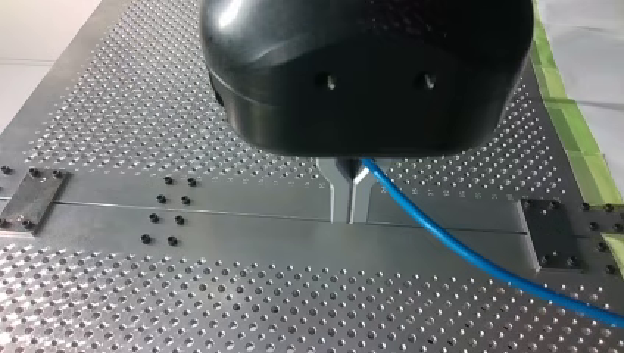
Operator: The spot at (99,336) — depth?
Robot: 44.2cm
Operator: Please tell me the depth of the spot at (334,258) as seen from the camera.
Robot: 50.6cm
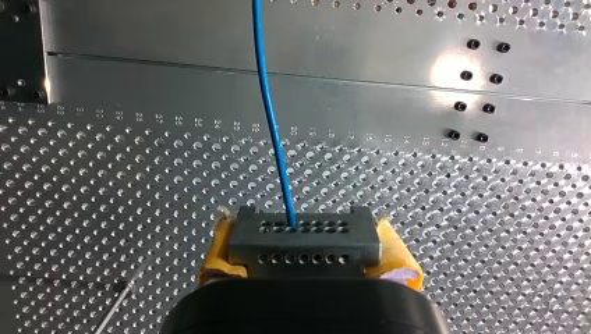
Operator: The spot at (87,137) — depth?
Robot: 43.8cm
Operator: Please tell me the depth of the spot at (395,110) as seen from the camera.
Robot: 43.2cm
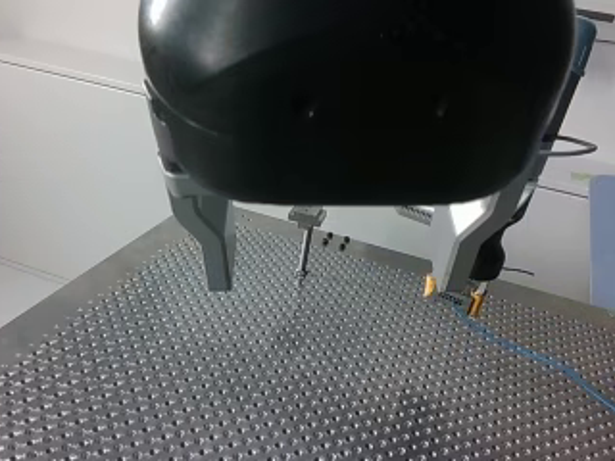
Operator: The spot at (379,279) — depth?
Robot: 88.1cm
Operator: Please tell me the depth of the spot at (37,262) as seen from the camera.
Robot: 191.1cm
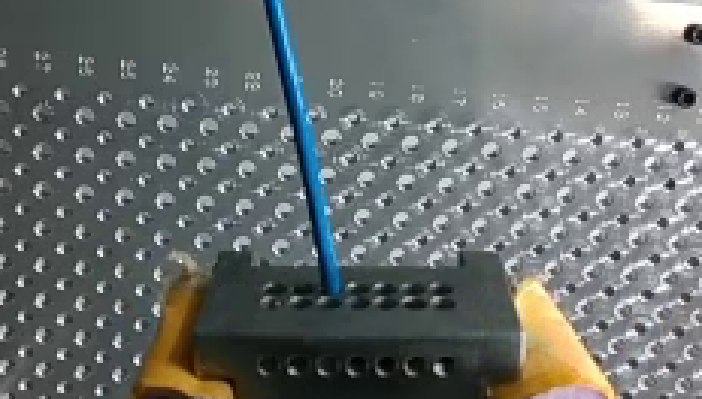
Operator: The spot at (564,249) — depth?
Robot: 46.6cm
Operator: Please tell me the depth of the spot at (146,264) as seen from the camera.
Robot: 46.5cm
